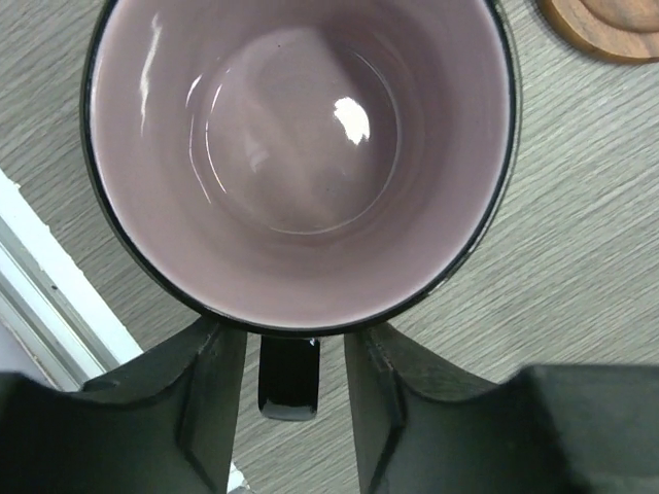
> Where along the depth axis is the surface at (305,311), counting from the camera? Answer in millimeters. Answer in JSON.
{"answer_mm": 98}
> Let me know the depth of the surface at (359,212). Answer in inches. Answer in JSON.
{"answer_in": 6.5}
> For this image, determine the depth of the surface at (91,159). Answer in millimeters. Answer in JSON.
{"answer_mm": 88}
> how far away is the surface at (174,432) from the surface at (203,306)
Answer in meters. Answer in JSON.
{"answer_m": 0.033}
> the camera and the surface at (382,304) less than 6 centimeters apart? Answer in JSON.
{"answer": false}
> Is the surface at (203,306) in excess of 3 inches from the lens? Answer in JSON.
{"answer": true}
